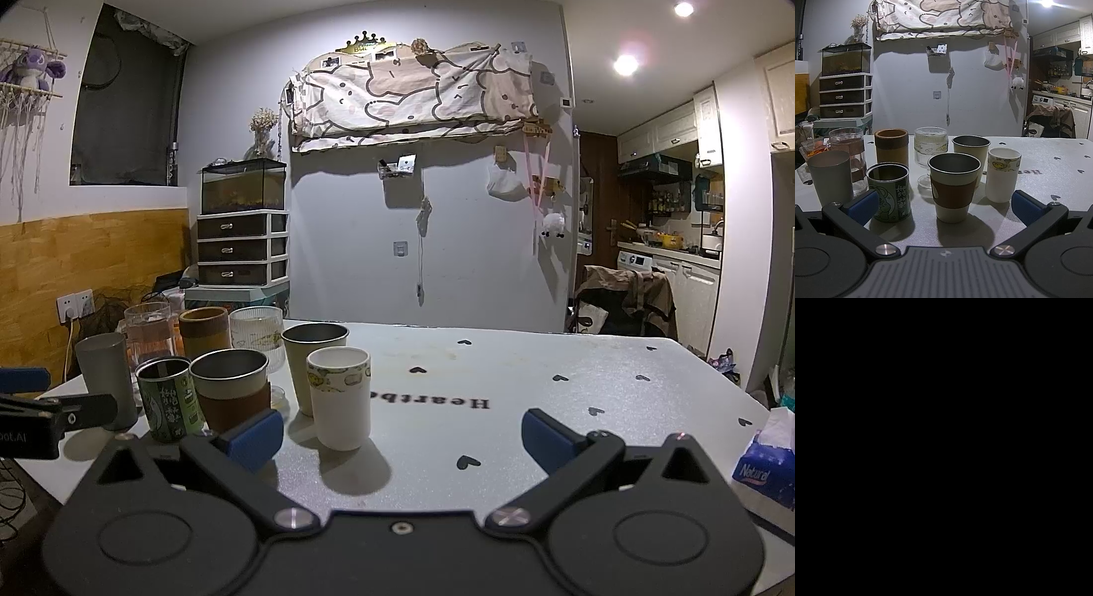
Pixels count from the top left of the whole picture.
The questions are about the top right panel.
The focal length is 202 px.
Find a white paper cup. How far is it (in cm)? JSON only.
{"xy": [1003, 174], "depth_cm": 35.8}
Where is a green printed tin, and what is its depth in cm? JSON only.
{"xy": [889, 192], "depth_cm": 30.3}
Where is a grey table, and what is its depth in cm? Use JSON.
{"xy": [1067, 163], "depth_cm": 58.4}
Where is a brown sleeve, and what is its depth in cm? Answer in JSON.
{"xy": [953, 189], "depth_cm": 29.7}
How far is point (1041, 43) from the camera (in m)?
2.91
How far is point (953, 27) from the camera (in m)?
1.21
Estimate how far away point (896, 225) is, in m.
0.32
